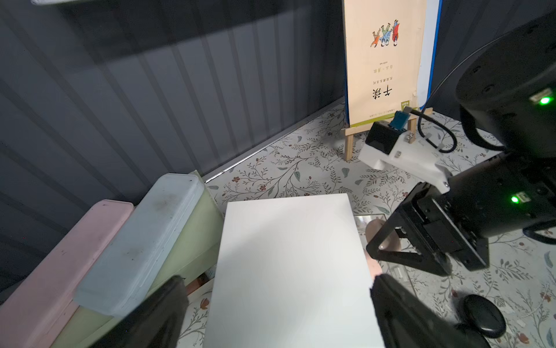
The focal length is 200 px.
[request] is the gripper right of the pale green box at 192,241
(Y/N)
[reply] Y
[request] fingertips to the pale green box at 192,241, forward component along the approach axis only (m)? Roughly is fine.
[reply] Approximately 0.16 metres
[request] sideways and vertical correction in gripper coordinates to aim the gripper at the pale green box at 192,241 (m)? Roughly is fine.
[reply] Left: 0.13 metres, down: 0.13 metres
